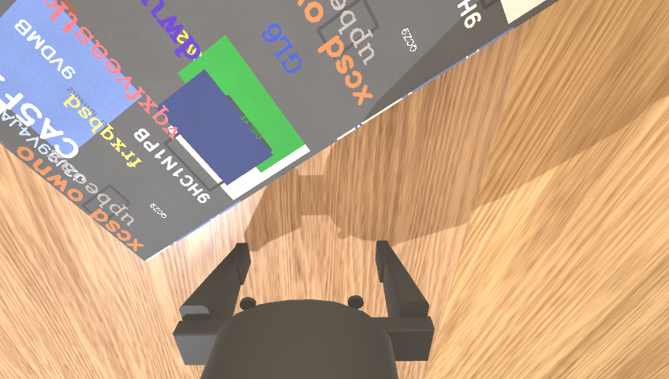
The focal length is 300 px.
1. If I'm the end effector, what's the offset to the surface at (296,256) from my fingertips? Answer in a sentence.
Measured from the fingertips in the gripper frame, the surface at (296,256) lies 0.4 inches to the left, 0.3 inches down and 0.2 inches forward.
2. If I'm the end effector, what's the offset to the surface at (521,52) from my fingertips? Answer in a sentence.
Measured from the fingertips in the gripper frame, the surface at (521,52) lies 3.3 inches to the right, 3.6 inches up and 0.3 inches forward.
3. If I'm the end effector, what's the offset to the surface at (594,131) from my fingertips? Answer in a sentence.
Measured from the fingertips in the gripper frame, the surface at (594,131) lies 4.9 inches to the right, 2.3 inches up and 0.3 inches forward.
